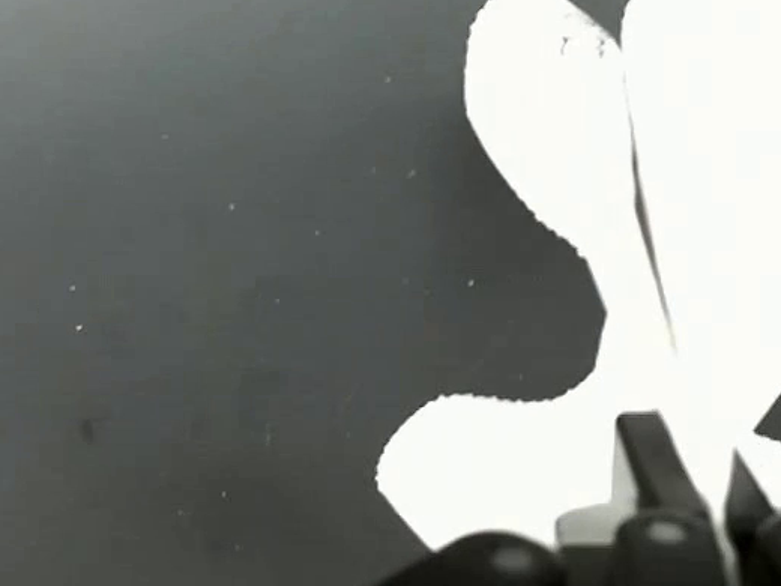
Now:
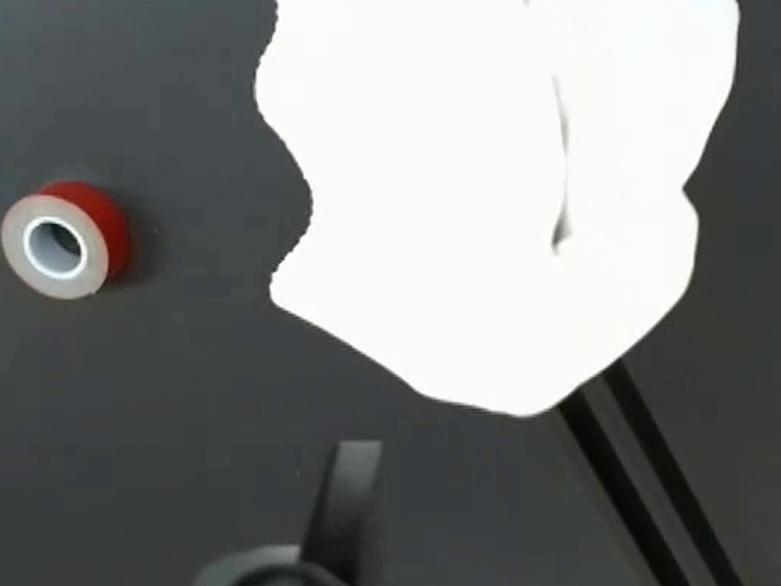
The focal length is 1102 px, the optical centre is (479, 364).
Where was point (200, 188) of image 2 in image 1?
out of view
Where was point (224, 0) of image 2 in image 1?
out of view
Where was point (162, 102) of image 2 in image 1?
out of view
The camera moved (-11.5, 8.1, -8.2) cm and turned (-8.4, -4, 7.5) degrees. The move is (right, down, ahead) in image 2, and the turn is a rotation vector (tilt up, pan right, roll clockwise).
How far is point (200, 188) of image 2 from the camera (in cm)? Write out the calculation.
In image 1: out of view, so can't triangulate
Depth ≈ 52.0 cm
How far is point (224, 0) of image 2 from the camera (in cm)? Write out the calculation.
In image 1: out of view, so can't triangulate
Depth ≈ 47.7 cm
